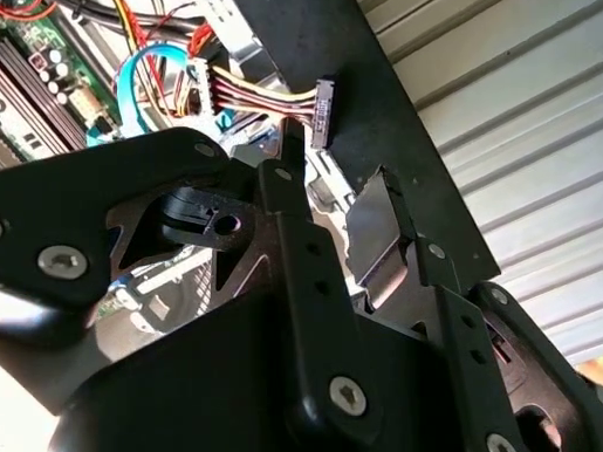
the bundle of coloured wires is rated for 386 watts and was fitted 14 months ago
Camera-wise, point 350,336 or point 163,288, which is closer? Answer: Point 350,336 is closer.
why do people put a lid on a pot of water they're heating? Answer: so it boils faster
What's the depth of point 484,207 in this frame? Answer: It's 373 mm away.
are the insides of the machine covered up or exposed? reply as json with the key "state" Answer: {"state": "exposed"}
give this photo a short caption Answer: black gripper over computer parts
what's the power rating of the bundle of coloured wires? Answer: it's rated for 386 watts.
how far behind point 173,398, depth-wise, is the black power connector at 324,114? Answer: My estimate is 93 mm.
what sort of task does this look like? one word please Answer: wiring
